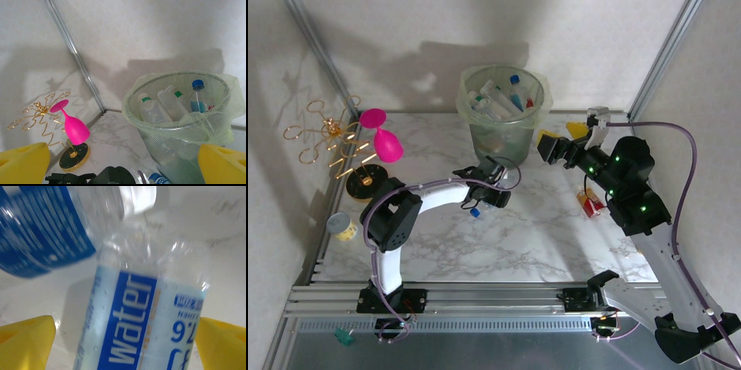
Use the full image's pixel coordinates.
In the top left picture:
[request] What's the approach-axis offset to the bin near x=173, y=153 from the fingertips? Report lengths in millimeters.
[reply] Roughly 204 mm ahead of the tips.
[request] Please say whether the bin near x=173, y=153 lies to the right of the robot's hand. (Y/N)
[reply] Y.
